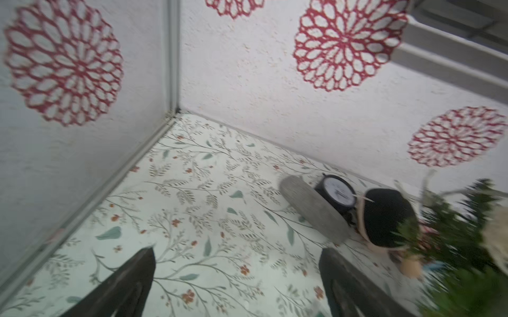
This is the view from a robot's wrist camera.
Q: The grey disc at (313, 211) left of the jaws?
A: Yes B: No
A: B
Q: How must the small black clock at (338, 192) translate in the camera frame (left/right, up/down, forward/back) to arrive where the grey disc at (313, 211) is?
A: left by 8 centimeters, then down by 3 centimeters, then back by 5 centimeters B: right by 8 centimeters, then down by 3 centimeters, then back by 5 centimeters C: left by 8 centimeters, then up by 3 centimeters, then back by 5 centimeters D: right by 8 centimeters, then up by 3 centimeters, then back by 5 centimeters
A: A
